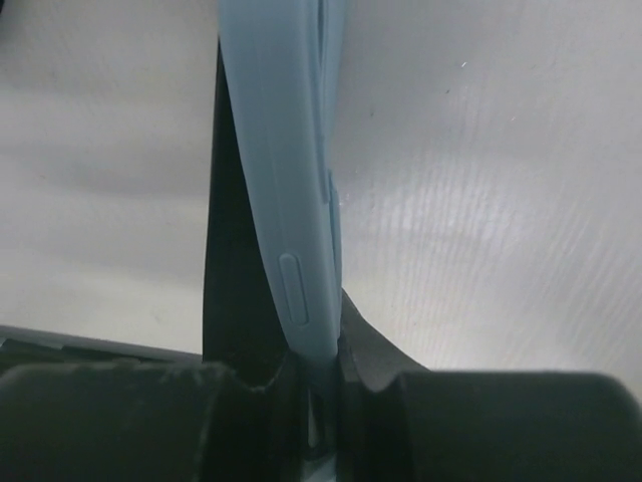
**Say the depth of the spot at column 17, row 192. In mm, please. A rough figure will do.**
202 mm.

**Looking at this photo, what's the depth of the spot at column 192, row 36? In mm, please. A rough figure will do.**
128 mm.

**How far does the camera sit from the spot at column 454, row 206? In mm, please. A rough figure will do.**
156 mm.

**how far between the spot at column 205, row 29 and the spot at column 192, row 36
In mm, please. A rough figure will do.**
6 mm.

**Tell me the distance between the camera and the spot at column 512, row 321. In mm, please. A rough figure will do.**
199 mm.

